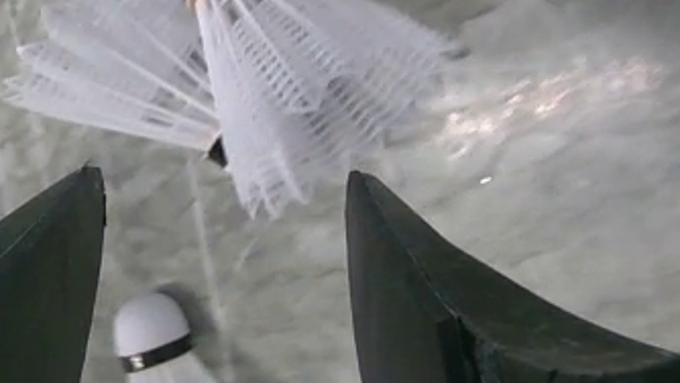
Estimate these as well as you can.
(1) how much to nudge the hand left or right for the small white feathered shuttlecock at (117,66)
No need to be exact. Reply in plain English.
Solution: 3 cm to the left, approximately.
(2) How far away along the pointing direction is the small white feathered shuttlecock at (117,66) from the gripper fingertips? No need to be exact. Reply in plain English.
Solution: About 6 cm along the axis.
